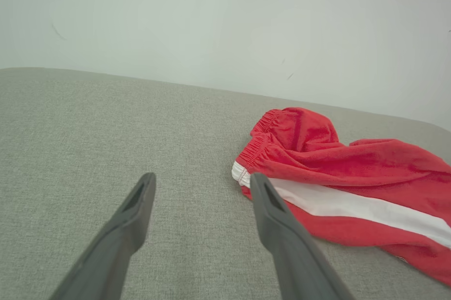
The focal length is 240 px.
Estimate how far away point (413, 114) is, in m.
0.706
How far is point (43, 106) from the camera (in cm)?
30.8
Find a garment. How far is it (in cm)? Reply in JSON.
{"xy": [370, 192], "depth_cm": 23.5}
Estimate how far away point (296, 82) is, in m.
0.623
